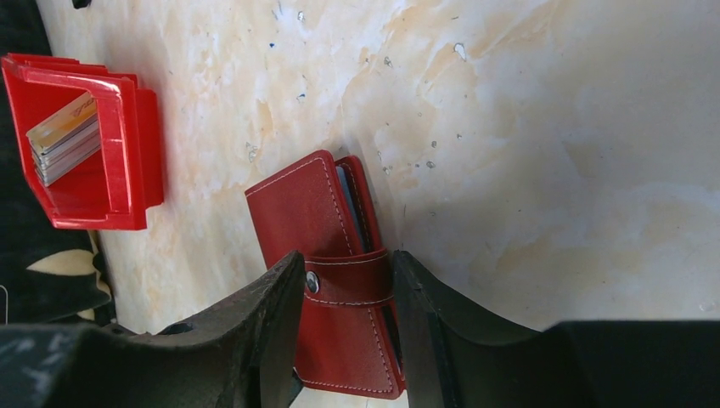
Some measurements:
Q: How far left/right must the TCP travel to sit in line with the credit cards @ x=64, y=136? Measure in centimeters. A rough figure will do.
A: Left by 24 centimeters
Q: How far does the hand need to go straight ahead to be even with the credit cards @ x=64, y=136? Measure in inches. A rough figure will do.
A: 6 inches
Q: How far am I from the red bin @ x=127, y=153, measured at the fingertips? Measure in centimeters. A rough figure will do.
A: 23 centimeters
